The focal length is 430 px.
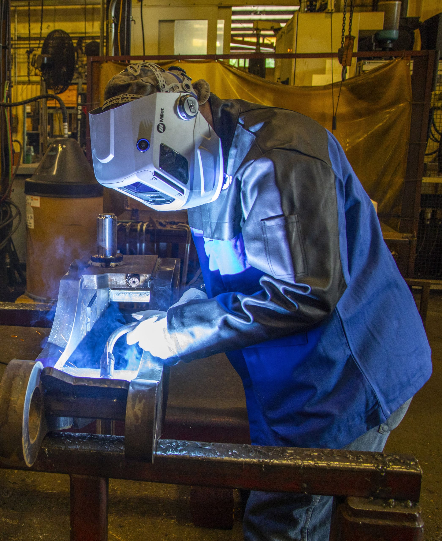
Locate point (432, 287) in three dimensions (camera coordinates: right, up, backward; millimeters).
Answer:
(2414, -190, -4918)

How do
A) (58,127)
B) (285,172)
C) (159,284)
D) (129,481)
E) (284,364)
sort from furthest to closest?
1. (58,127)
2. (129,481)
3. (159,284)
4. (284,364)
5. (285,172)

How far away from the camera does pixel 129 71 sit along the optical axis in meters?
1.04

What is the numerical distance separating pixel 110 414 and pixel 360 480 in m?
0.49

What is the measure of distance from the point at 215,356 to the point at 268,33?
788 centimetres

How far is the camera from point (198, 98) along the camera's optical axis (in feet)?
3.57

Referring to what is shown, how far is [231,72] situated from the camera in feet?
14.4

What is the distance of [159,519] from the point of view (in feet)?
5.58

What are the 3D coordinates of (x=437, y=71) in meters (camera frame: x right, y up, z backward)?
(2.25, 2.06, -4.46)

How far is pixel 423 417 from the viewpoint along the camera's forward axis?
2473mm

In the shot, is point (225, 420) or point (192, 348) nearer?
point (192, 348)

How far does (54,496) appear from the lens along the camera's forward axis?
1789 millimetres

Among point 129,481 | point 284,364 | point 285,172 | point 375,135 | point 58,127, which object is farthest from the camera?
point 58,127

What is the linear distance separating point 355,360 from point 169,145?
66 cm

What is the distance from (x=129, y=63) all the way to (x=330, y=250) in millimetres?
4322

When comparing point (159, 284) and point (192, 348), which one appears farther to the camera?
point (159, 284)

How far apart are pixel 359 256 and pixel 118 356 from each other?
0.80 metres

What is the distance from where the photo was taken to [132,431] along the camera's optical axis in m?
0.78

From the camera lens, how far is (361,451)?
32.8 inches

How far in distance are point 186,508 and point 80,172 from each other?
2540 mm

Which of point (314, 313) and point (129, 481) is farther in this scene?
point (129, 481)

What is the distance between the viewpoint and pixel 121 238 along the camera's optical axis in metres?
3.81

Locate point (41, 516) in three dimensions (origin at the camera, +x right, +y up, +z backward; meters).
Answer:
(-0.70, -0.96, -1.68)
